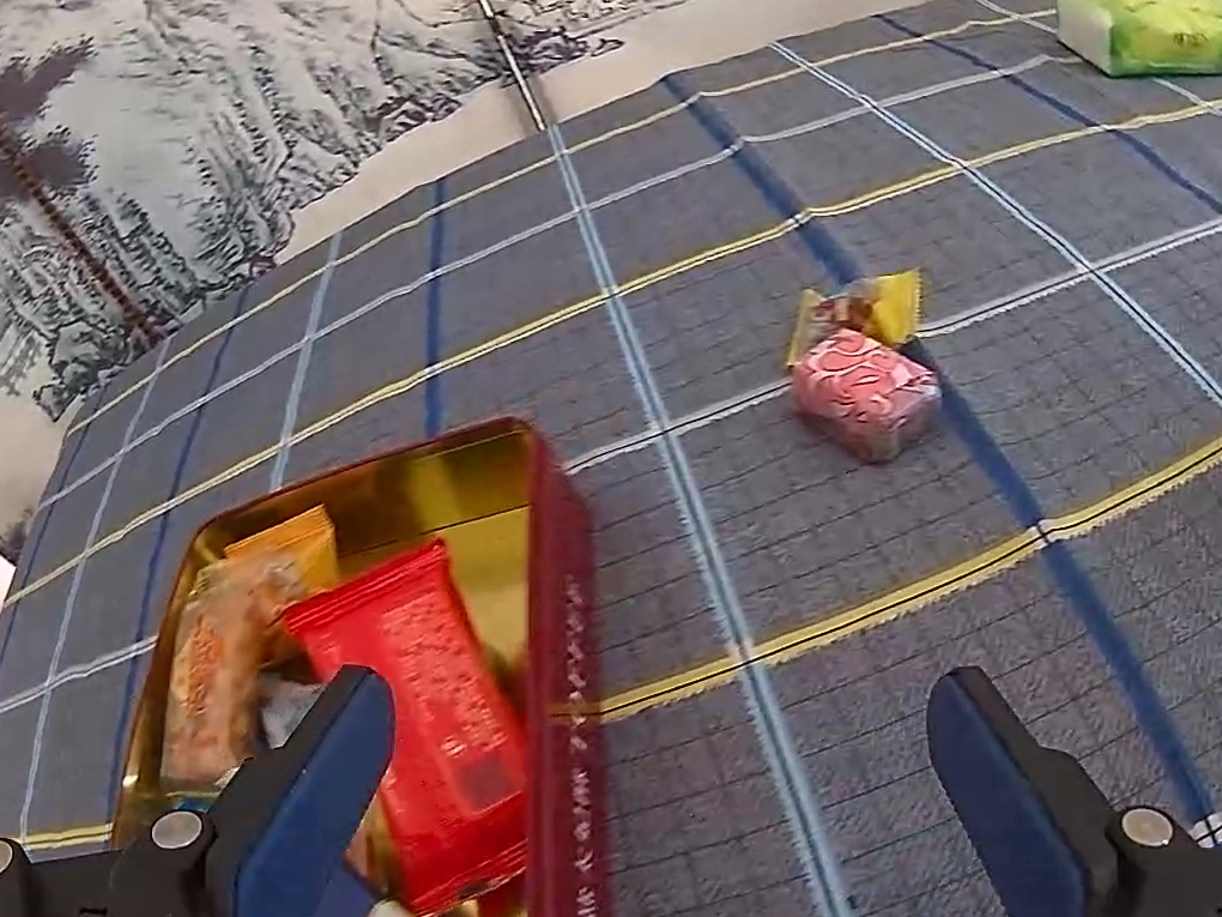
What does the pink patterned snack pack measure across?
(A) 51 mm
(B) 110 mm
A
Between the pink patterned snack pack and the red packet at (457, 780), which is further from where the shot was taken?
(A) the pink patterned snack pack
(B) the red packet
A
